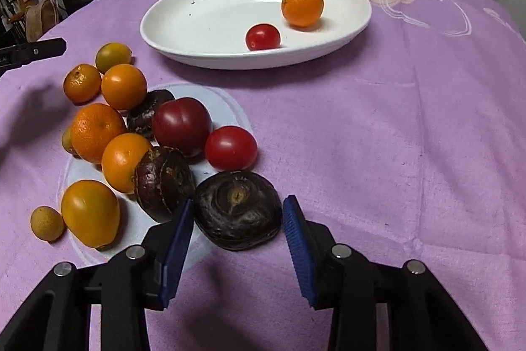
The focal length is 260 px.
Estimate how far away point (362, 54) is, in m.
0.222
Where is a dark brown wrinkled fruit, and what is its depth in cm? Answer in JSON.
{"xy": [237, 207], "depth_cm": 12.3}
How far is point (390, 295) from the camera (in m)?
0.062
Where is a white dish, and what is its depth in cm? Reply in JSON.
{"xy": [200, 25], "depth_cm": 28.8}
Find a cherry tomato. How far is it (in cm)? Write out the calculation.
Position in the image: (230, 146)
Edge pixels: (205, 148), (257, 148)
Span in the image = 257 − 205 = 52 px
Real span ≈ 3.1 cm
Depth = focal length × real span / span in the image = 260 × 3.1 / 52 = 15.5 cm
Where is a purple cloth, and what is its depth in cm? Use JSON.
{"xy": [428, 141], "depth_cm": 14.7}
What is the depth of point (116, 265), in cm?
6.7
